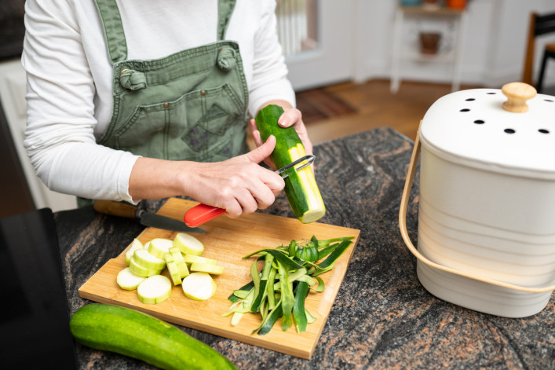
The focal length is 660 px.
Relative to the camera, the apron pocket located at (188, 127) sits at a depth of 0.94 m.
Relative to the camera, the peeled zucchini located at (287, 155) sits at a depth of 0.79 m.
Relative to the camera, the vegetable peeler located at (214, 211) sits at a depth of 0.75 m.
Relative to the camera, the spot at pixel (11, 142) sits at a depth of 1.40 m.
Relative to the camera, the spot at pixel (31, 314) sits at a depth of 0.70 m.
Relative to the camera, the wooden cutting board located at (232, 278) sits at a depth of 0.74 m.
